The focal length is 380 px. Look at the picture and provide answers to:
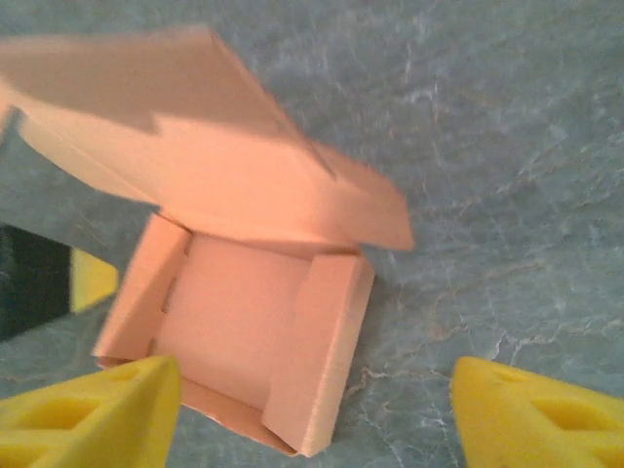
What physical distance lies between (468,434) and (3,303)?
20.2cm

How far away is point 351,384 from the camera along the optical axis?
0.22 metres

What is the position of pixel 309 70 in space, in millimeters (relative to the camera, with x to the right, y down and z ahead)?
(-5, -133, 316)

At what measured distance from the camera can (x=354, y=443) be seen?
207 millimetres

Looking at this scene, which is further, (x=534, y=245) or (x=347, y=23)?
(x=347, y=23)

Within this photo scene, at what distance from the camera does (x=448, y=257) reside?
0.23 meters

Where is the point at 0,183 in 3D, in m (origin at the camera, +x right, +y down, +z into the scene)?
(-0.346, -0.052, 0.414)

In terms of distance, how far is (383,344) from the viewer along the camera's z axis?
22.0 cm

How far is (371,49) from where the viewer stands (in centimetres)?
30.2

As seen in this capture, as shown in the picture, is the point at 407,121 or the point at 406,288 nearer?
the point at 406,288

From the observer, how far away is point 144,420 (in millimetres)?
76

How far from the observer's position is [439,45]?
0.922 feet

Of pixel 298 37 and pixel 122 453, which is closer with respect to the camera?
pixel 122 453

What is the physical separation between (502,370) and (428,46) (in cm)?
26.7

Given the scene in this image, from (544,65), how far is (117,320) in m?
0.33

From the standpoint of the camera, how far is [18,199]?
1.289ft

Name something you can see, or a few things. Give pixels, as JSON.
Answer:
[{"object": "lid", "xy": [195, 127]}]

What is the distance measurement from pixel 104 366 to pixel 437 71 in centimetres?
30.0
